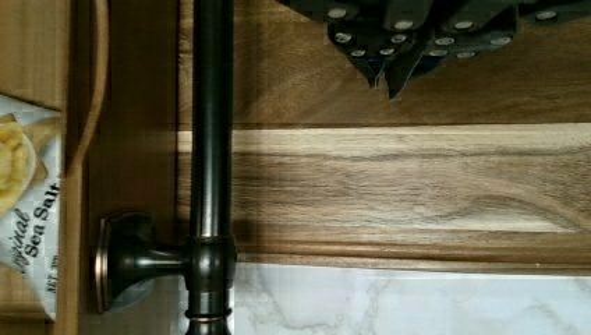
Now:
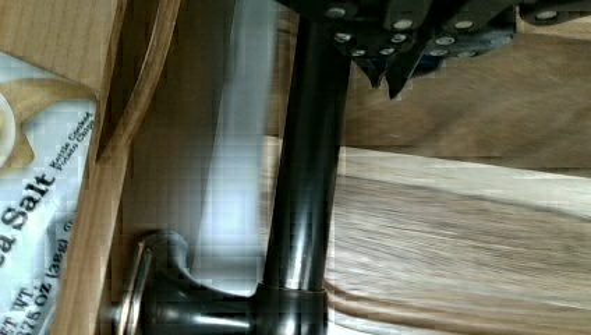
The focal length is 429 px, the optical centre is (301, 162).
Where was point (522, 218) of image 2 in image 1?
[307, 166]
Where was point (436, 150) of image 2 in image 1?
[244, 123]
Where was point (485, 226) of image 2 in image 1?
[282, 176]
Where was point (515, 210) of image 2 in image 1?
[302, 160]
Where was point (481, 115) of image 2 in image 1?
[274, 92]
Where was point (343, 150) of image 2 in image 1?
[179, 133]
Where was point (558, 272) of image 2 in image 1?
[336, 203]
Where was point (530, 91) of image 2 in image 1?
[309, 67]
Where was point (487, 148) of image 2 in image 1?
[279, 117]
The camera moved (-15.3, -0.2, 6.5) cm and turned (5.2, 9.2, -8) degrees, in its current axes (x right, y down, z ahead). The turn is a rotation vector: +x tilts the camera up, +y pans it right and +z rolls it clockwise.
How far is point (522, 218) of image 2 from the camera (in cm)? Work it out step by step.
Same point in image 1: (307, 166)
Lens distortion: small
With the camera's turn undone = (307, 166) rotated by (-5.2, -9.2, 8) degrees = (234, 201)
Parallax in x = 234 − 522 = -288 px
Pixels from centre = 234 − 301 = -67 px
Depth = (focal length × move right − pixels from centre × move ahead) / parallax = (429 × (-15.3) − (-67) × 6.5) / (-288) = (-6563.7 − (-435.5)) / (-288) = -6128.2 / (-288) = 21.3 cm
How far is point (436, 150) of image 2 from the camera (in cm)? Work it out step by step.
Same point in image 1: (244, 123)
Lens distortion: small
With the camera's turn undone = (244, 123) rotated by (-5.2, -9.2, 8) degrees = (176, 149)
Parallax in x = 176 − 436 = -260 px
Pixels from centre = 176 − 301 = -125 px
Depth = (focal length × move right − pixels from centre × move ahead) / parallax = (429 × (-15.3) − (-125) × 6.5) / (-260) = (-6563.7 − (-812.5)) / (-260) = -5751.2 / (-260) = 22.1 cm
